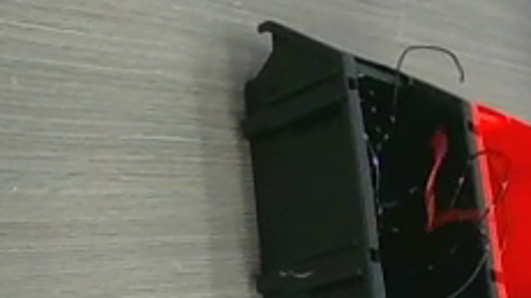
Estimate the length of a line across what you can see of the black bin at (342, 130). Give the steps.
Actual span: about 13.2 cm
Opposite edges: (253, 191), (474, 171)
Span in the image = sqrt((474 - 253)^2 + (191 - 171)^2) = 222 px
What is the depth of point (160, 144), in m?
0.466
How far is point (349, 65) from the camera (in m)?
0.454
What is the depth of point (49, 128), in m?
0.421
